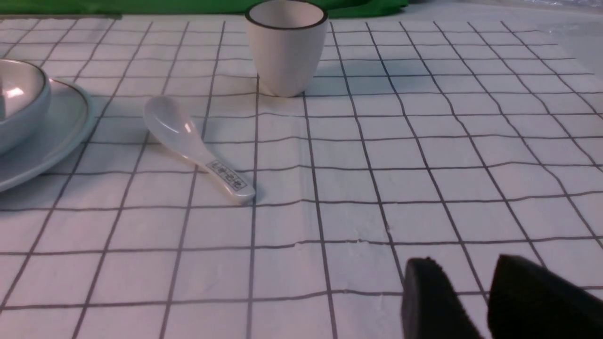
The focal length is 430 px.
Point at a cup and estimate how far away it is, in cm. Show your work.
Pixel: (288, 43)
Endpoints: (250, 48), (322, 48)
Size in pixels = 322 − 250 = 72 px
True size ≈ 6.8 cm
Distance = focal length × true size ÷ size in pixels = 430 × 6.8 ÷ 72 = 40.6 cm
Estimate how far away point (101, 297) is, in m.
0.26
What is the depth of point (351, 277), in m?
0.27
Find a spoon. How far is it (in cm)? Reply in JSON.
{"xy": [170, 125], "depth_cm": 36.7}
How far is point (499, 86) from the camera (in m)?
0.46
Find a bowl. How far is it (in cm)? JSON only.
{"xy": [24, 78], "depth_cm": 37.3}
